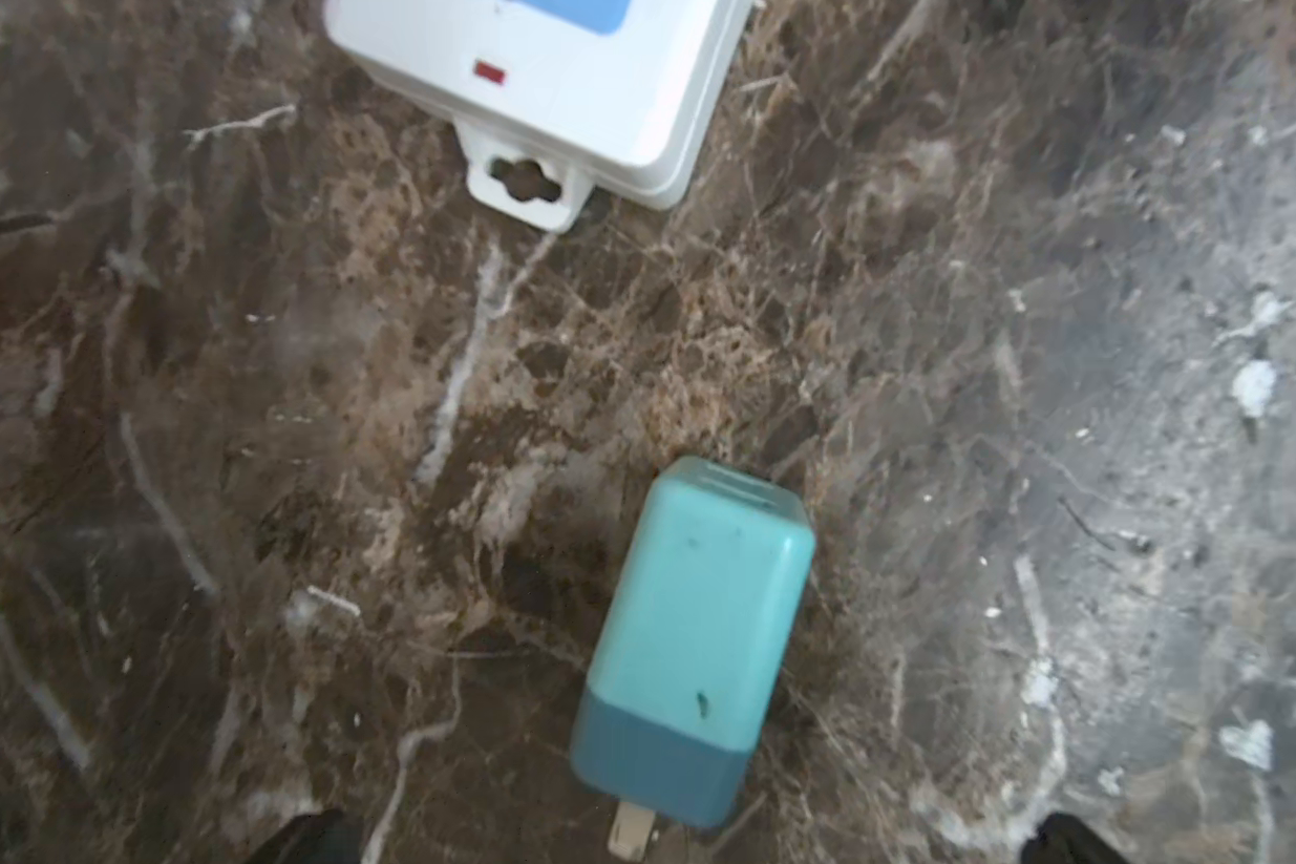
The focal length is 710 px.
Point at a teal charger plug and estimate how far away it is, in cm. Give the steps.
Position in the image: (712, 583)
Opposite edges: (600, 639), (771, 691)
Span in the image = √((771 - 600)² + (691 - 639)²) = 179 px
Real span ≈ 2.6 cm
Distance from the camera = focal length × real span / span in the image = 710 × 2.6 / 179 = 10.3 cm
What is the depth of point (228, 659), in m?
0.16
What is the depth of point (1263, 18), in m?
0.12
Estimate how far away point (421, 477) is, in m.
0.15
